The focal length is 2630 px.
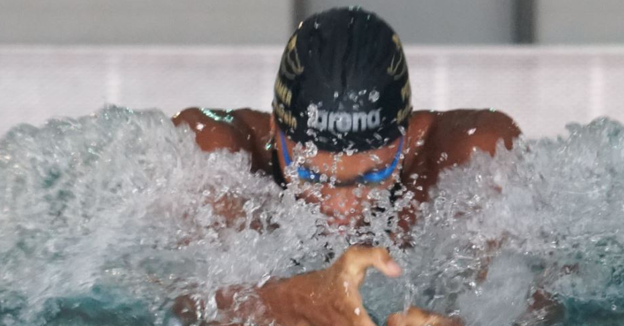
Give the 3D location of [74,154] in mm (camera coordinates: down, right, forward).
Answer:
(-22, -587, 6518)

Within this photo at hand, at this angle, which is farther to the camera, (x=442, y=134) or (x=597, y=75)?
(x=597, y=75)

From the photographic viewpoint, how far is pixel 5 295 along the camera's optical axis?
5.92 meters

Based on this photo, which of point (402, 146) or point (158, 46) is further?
point (158, 46)

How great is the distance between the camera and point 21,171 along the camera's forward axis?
6515 mm

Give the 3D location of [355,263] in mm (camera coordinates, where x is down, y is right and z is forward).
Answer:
(168, 73, 4411)

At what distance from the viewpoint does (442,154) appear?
6127 millimetres

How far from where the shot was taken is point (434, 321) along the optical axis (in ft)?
15.3

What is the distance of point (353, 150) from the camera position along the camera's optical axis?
536 cm

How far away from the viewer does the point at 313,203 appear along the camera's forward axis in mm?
5402

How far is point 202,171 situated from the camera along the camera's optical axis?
6047 millimetres

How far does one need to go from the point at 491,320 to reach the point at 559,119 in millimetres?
13483

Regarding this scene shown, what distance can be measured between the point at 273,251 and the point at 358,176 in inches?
11.3

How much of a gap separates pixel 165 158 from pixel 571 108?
1274 cm

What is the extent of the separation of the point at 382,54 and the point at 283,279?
82 cm

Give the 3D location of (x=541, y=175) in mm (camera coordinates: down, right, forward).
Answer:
(28, 527, 6025)

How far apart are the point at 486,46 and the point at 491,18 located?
892mm

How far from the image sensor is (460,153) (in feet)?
20.0

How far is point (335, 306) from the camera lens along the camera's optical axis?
4.54 meters

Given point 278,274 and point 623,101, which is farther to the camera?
point 623,101

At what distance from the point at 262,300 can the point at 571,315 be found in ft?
2.66
